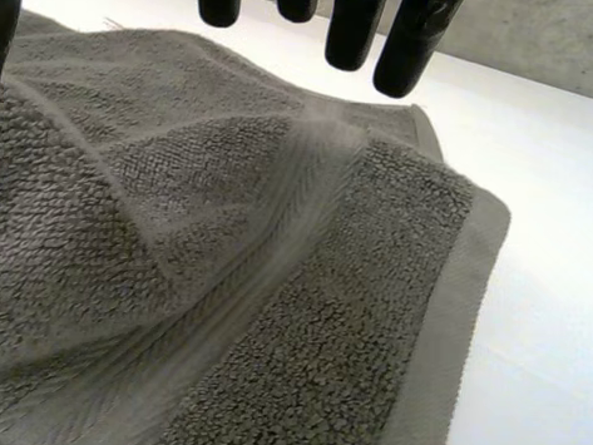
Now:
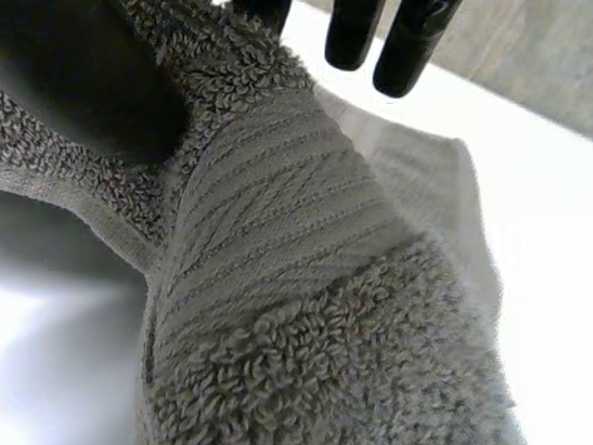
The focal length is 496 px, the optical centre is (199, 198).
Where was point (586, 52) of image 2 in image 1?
out of view
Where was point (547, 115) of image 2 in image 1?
[484, 63]
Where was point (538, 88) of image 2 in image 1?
[471, 38]
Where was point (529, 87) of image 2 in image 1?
[463, 38]
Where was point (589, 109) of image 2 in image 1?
[521, 50]
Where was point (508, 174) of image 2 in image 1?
[455, 127]
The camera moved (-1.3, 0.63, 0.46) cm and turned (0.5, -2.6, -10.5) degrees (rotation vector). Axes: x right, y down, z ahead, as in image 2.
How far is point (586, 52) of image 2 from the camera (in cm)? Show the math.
Match in image 1: out of view, so can't triangulate
Estimated depth ≈ 56.6 cm
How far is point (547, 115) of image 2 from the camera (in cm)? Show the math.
Match in image 1: (484, 63)
Lens distortion: small
Without the rotation = (484, 63) rotated by (-0.5, 2.6, 10.5) degrees = (534, 121)
Shift in x = 534 − 547 = -13 px
Pixels from centre = 534 − 199 = 335 px
Depth = (focal length × move right − pixels from centre × move ahead) / shift = (496 × (-1.3) − 335 × 0.46) / (-13) = (-644.8 − 154.1) / (-13) = -798.9 / (-13) = 61.5 cm
